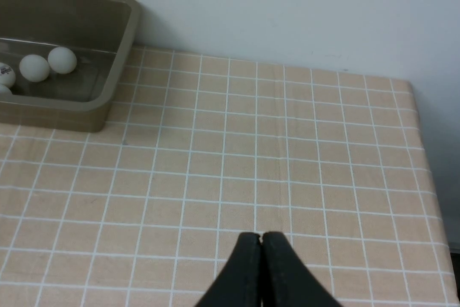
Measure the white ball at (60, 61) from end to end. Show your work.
True size ≈ 3.9 cm
Endpoints: (53, 69), (71, 51)
Size in pixels = √((71 - 53)² + (69 - 51)²) = 25 px
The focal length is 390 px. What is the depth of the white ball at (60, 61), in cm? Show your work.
Distance = focal length · true size / size in pixels = 390 · 3.9 / 25 = 60.8 cm
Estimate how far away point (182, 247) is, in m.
0.478
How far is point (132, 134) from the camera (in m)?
0.561
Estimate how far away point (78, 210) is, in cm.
48.8
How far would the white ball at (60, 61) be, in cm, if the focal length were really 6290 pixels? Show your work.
Distance = focal length · true size / size in pixels = 6290 · 3.9 / 25 = 981.2 cm
